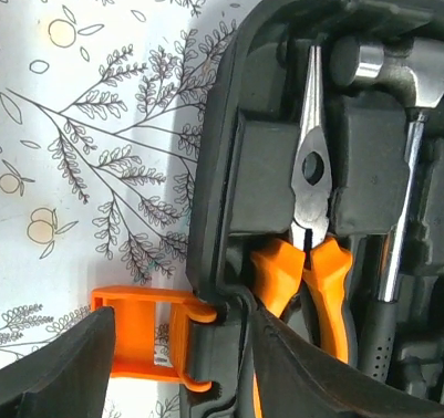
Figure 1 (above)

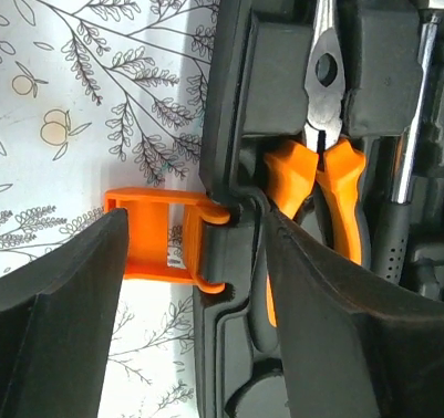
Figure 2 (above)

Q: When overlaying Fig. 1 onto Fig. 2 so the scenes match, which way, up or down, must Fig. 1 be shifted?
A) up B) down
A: A
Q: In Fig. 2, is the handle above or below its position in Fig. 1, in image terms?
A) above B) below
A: A
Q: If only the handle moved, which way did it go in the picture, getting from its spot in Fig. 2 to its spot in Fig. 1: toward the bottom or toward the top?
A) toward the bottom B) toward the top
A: A
